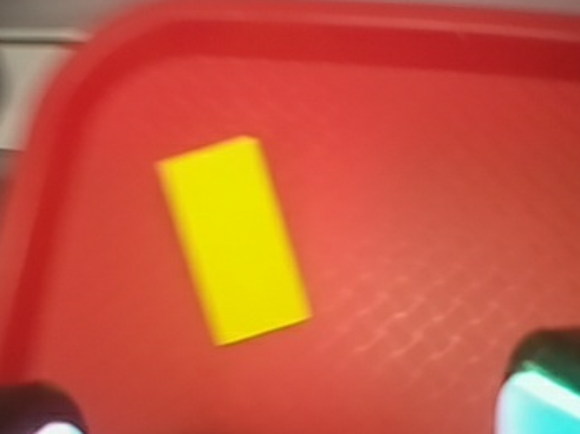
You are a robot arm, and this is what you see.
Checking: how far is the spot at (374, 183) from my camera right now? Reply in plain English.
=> Measured from the camera, the spot at (374, 183) is 19.1 centimeters away.
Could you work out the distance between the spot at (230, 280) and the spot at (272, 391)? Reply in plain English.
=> The distance of the spot at (230, 280) from the spot at (272, 391) is about 3.7 centimeters.
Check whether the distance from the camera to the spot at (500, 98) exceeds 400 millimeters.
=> no
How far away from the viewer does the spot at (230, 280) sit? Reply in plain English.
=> Relative to the camera, the spot at (230, 280) sits at a depth of 17.2 centimeters.
